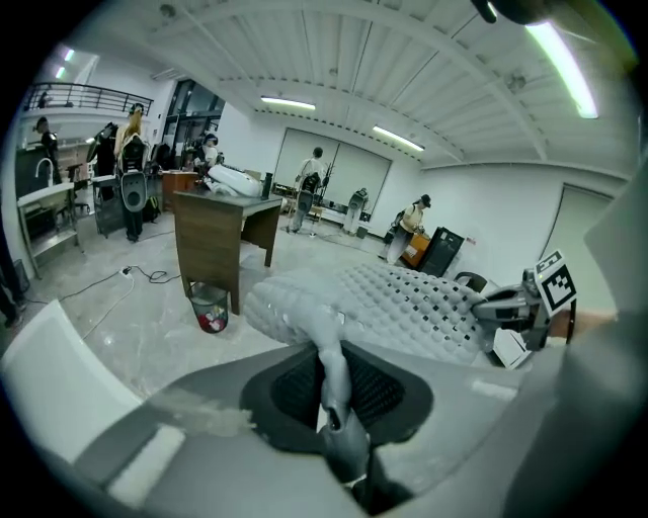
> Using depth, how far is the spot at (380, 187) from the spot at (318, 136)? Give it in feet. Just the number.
8.1
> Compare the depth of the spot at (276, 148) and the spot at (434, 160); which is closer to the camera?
spot at (434, 160)
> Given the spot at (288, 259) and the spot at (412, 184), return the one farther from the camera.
spot at (412, 184)
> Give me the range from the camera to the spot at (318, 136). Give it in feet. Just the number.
12.4
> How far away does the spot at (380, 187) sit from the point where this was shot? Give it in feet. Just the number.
14.3
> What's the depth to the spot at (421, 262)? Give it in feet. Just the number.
7.4
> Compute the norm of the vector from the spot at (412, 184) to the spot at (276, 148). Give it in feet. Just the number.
14.2
